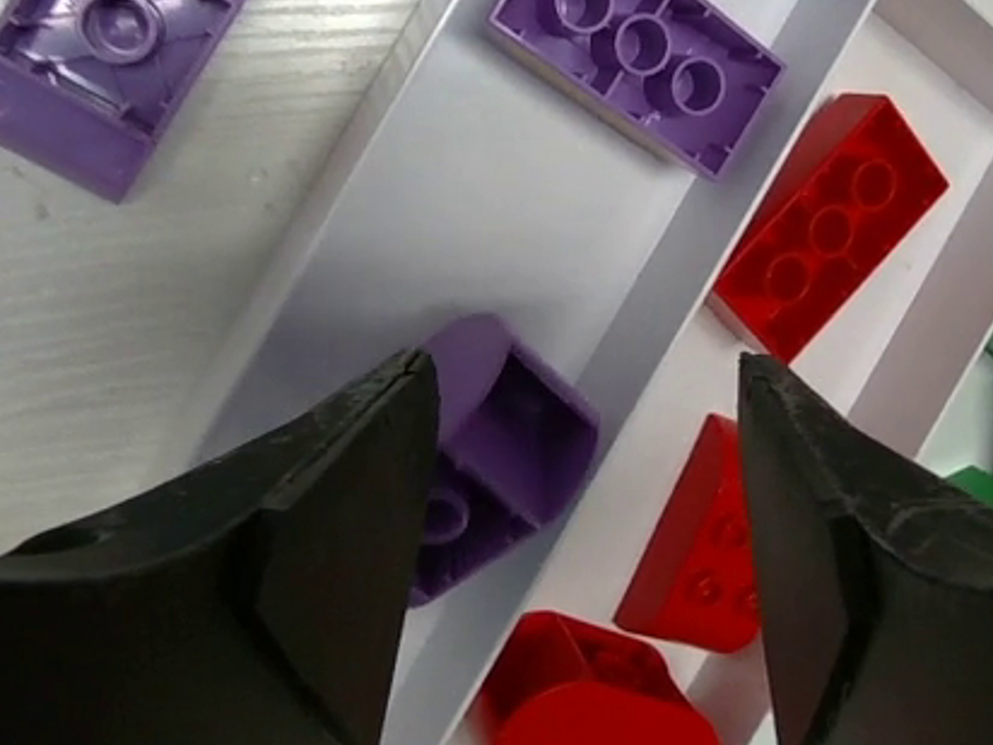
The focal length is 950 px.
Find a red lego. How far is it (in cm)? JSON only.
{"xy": [859, 179], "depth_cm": 23.5}
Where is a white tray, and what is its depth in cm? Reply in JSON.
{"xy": [473, 191], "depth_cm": 21.9}
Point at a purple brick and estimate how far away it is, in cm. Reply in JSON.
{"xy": [516, 427], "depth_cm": 19.7}
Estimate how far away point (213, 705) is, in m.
0.07
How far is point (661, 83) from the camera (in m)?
0.21
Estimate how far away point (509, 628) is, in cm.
21.1
